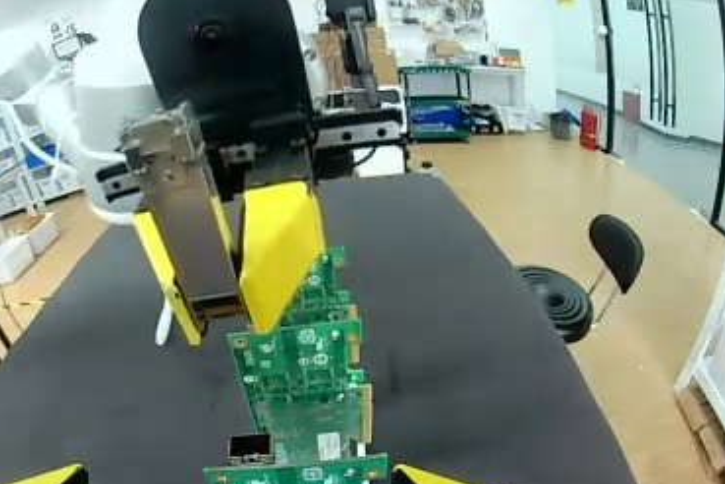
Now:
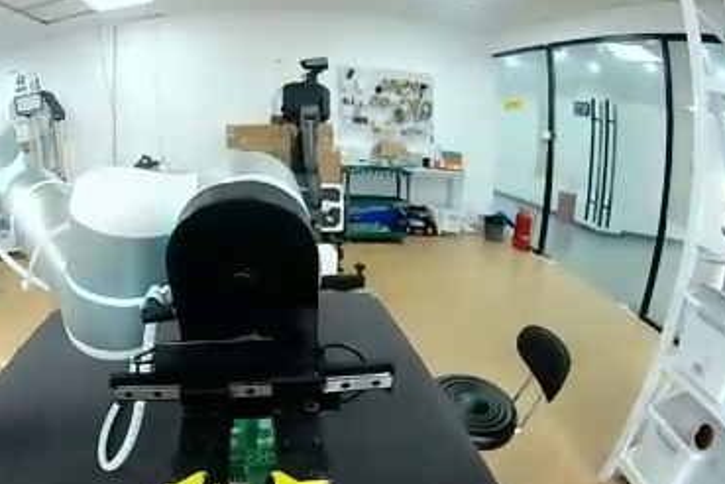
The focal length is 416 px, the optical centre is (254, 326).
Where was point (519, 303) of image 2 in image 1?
[590, 202]
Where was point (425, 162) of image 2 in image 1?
[483, 59]
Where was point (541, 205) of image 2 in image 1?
[605, 103]
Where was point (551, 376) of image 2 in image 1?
[624, 267]
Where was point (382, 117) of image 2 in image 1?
[432, 17]
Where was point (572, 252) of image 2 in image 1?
[640, 153]
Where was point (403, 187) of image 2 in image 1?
[464, 86]
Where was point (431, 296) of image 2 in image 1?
[501, 192]
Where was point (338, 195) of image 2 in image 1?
[398, 96]
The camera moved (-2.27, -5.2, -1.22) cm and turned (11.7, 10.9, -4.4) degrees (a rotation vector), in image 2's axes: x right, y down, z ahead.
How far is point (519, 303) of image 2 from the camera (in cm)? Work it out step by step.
Same point in image 1: (590, 202)
Lens distortion: too large to triangulate
Depth by eye ≈ 248.3 cm
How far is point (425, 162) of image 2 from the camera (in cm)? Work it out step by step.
Same point in image 1: (483, 59)
Lens distortion: too large to triangulate
Depth by eye ≈ 383.5 cm
